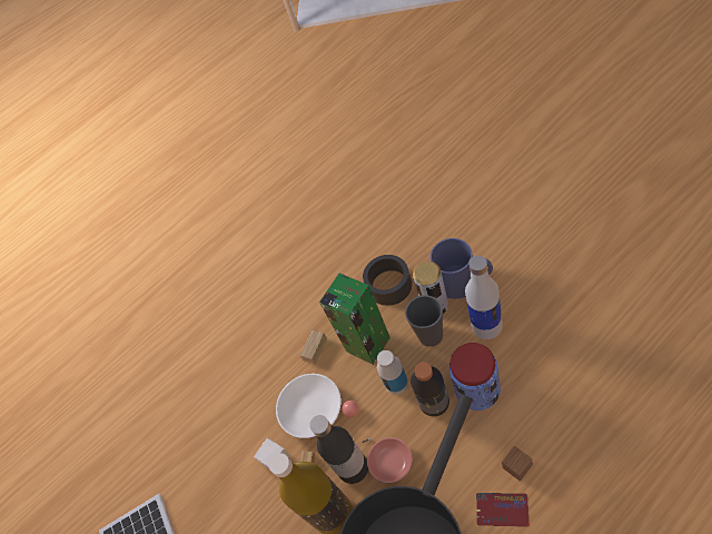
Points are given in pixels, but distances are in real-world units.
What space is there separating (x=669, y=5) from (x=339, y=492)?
143.6 cm

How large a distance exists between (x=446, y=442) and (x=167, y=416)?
0.611 metres

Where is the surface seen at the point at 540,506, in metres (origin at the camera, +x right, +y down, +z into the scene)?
(0.309, 0.403, 1.135)

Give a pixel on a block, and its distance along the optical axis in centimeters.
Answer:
(313, 347), 136.9 centimeters

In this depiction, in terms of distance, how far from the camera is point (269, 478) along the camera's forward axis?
126.8 cm

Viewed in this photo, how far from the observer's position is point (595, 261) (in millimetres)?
1358

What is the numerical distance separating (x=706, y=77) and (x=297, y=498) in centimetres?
130.1

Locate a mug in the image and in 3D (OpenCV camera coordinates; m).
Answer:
(454, 260), at (0.206, -0.013, 1.410)

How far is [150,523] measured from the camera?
1.259 metres

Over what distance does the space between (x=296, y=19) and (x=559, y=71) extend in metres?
0.773

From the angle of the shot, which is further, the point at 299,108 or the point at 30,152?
the point at 30,152

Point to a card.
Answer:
(502,510)

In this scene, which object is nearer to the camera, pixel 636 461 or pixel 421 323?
pixel 636 461

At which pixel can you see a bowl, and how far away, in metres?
[307,404], 1.328 metres

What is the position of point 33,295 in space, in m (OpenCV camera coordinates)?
(-0.791, 0.070, 1.657)

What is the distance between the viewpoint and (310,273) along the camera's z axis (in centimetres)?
150.3

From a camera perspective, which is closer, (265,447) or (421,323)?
(265,447)

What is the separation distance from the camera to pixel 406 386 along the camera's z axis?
1296mm

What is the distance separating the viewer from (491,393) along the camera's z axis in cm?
119.5

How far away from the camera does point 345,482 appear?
122.9 cm

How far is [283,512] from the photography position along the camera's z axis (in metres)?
1.228
